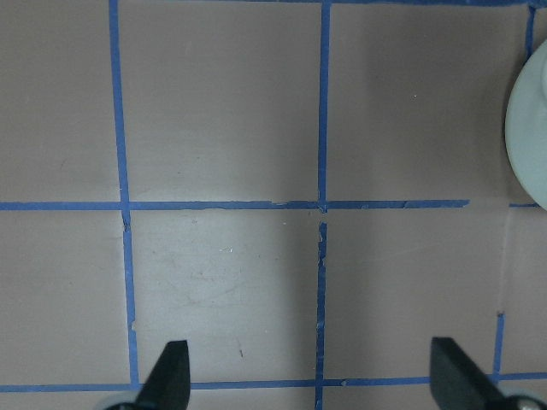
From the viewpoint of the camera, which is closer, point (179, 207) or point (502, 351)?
point (179, 207)

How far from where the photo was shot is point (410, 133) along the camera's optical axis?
1.563ft

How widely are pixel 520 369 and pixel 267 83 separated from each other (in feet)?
1.659

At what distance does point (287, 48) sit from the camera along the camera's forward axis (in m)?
0.454

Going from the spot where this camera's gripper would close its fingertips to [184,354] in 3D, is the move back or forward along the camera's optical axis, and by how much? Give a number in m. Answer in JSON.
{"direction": "back", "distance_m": 0.021}

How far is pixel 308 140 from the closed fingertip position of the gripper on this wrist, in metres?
0.342

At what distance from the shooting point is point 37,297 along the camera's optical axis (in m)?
0.488

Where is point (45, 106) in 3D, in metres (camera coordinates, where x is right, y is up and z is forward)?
(-0.263, 0.115, 0.452)

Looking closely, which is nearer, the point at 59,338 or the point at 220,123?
the point at 220,123

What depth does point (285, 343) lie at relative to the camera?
1.682ft

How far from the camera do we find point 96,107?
455mm

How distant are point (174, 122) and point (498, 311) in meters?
0.477

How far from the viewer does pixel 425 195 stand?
48.9 centimetres

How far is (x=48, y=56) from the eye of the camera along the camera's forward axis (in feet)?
1.456

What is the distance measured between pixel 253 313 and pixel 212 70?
0.299 metres

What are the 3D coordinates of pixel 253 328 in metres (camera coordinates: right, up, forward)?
(-0.029, -0.156, 0.507)

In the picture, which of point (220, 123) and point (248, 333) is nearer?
point (220, 123)

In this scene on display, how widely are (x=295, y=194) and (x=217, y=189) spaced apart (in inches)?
3.71

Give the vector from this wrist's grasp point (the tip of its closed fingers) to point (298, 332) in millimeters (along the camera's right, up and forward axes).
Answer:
(17, -105, 351)

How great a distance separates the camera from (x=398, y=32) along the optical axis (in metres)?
0.457

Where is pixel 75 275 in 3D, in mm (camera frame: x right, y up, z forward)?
(-245, -85, 486)

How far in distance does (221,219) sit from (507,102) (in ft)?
1.220

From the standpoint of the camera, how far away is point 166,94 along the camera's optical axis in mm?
456

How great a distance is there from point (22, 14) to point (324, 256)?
0.443m

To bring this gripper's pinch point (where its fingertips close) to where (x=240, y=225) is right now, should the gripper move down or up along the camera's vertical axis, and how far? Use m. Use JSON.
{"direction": "up", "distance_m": 0.034}
